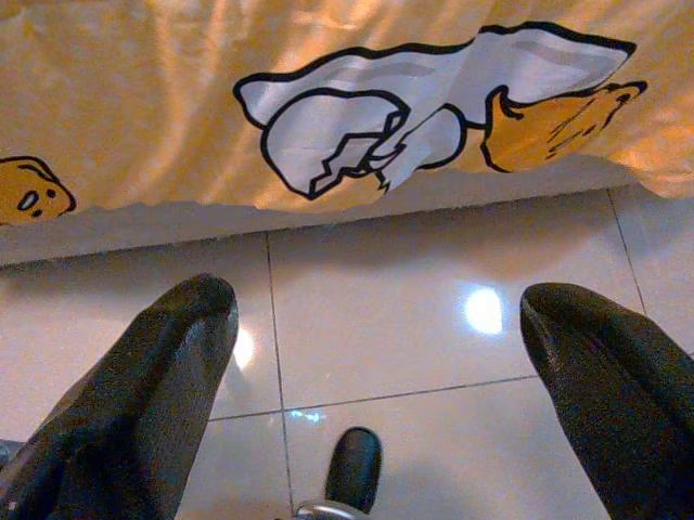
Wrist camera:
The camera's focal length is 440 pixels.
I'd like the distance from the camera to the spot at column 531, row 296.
0.097 meters

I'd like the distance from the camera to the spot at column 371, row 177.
0.381 meters

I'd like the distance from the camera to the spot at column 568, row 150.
0.416 meters

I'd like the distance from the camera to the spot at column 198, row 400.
0.080 meters

